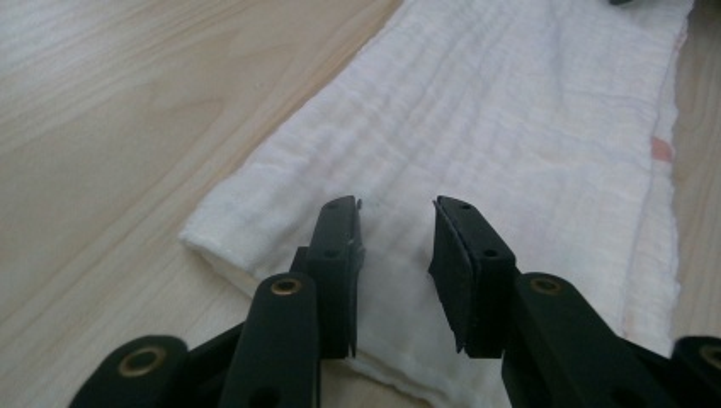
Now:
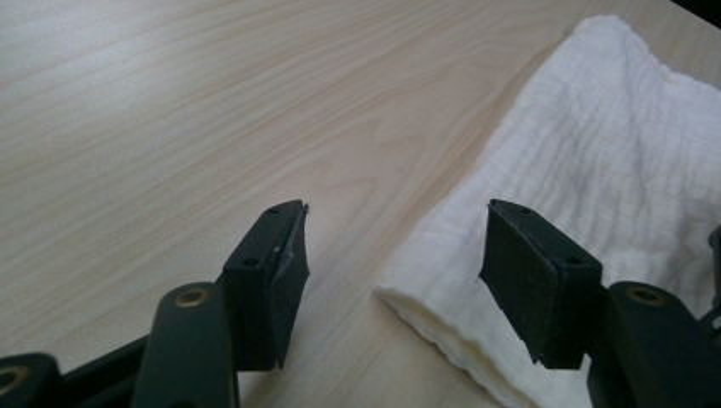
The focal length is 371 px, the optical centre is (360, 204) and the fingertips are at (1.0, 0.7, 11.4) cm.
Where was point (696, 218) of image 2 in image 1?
[621, 118]
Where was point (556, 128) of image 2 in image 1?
[448, 22]
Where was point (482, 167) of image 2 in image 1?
[339, 74]
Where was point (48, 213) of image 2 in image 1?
out of view
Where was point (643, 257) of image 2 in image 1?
[554, 170]
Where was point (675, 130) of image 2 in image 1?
[606, 21]
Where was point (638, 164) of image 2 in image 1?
[556, 61]
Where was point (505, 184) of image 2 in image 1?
[369, 93]
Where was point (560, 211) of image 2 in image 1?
[450, 122]
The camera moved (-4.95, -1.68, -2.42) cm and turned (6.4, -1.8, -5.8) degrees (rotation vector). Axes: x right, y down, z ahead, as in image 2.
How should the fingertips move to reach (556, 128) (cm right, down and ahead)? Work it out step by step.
In image 1: (448, 22)
Lens distortion: small
Without the rotation = (448, 22) rotated by (-6.4, 1.8, 5.8) degrees = (471, 79)
Disparity in x = 471 - 556 = -85 px
Pixels from centre = 471 - 360 = 111 px
Depth = (focal length * move right - pixels from centre * move ahead) / disparity = (371 * (-4.95) - 111 * (-2.42)) / (-85) = (-1836.45 - (-268.62)) / (-85) = -1567.83 / (-85) = 18.4 cm
Right of the camera = (x - centre x) * depth / focal length = (556 - 360) * 18.4 / 371 = 9.7 cm
Down from the camera = (y - centre y) * depth / focal length = (128 - 204) * 18.4 / 371 = -3.8 cm
From the fingertips = (right, down, depth) - fingertips = (9.7, -3.8, 18.4) - (1.0, 0.7, 11.4) = (8.7, -4.5, 7.0) cm
Between the fingers? no
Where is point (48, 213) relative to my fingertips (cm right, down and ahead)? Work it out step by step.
In image 1: out of view, so can't triangulate
Depth by eye: about 12.5 cm
Right of the camera: about -10.7 cm
Down from the camera: about 0.3 cm
From the fingertips = (right, down, depth) - fingertips = (-10.7, 0.3, 12.5) - (1.0, 0.7, 11.4) = (-11.7, -0.4, 1.1) cm
Between the fingers? no
